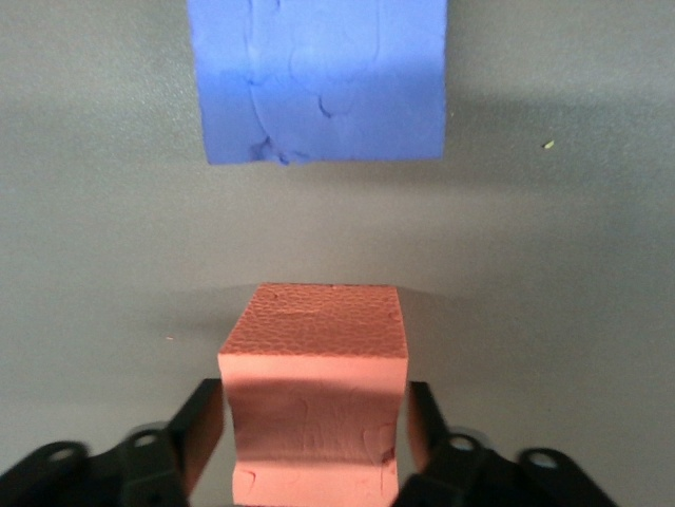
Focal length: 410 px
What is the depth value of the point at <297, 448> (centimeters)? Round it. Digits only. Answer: 13
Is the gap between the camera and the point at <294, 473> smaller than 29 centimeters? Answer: Yes
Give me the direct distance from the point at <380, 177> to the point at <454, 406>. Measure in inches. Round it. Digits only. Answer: 4
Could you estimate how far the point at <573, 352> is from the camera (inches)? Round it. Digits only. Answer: 7
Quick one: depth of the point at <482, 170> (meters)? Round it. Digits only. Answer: 0.16
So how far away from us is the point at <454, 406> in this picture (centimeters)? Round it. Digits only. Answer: 19
